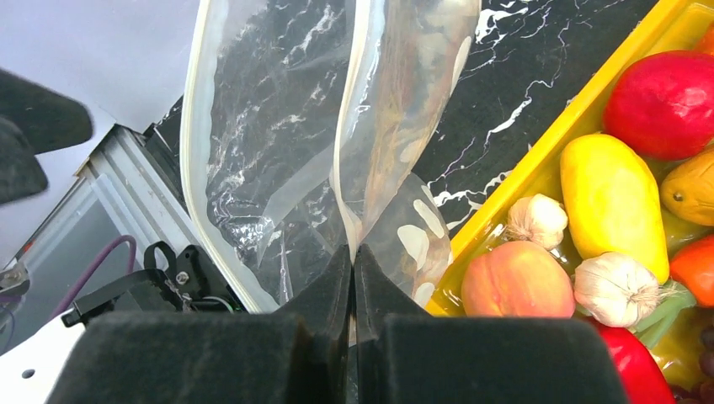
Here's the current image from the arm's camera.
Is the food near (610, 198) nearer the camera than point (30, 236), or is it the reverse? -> the food near (610, 198)
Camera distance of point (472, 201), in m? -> around 0.346 metres
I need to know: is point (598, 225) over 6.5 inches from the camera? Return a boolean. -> true
